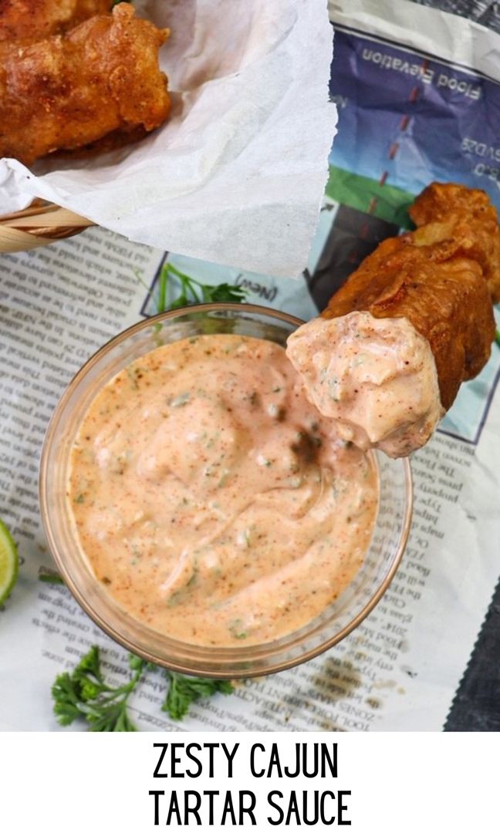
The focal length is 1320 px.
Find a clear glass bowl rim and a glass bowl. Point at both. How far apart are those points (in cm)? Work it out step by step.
Clear glass bowl rim: at (248, 649), depth ≈ 37.7 cm
Glass bowl: at (96, 593), depth ≈ 37.5 cm
Difference across the image ≈ 4.6 cm
Depth difference = 37.7 - 37.5 = 0.2 cm
Distance = √(difference across the image² + depth difference²) = √(4.6² + 0.2²) = 4.6 cm
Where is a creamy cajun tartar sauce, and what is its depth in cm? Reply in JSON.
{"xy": [217, 492], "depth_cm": 36.2}
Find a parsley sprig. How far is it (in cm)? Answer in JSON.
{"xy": [115, 699], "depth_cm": 39.9}
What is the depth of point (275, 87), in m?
0.351
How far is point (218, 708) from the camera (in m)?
0.401
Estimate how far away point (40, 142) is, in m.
0.359
